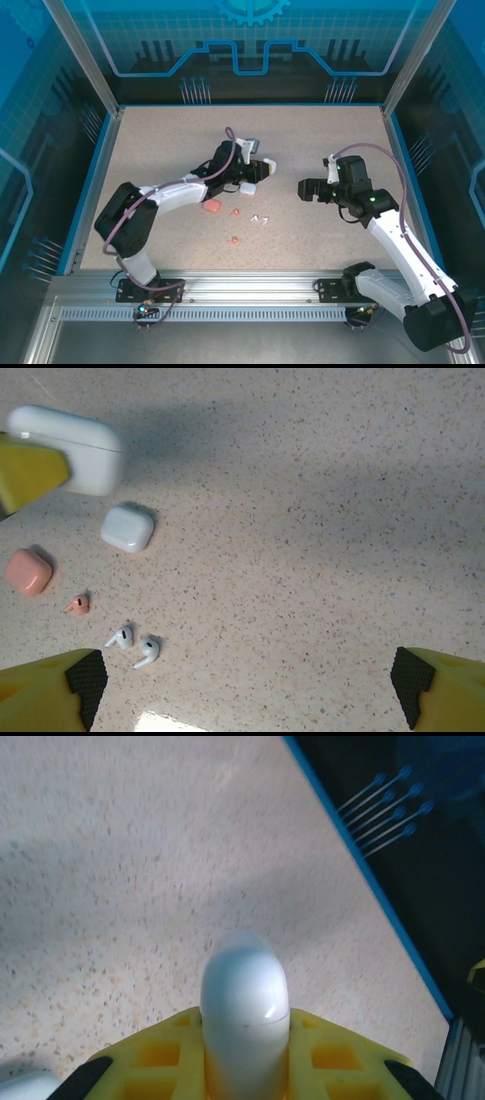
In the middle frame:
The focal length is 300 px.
The Euclidean distance from the gripper fingertips to the pink case located at (28, 571) is thirty-five centimetres.
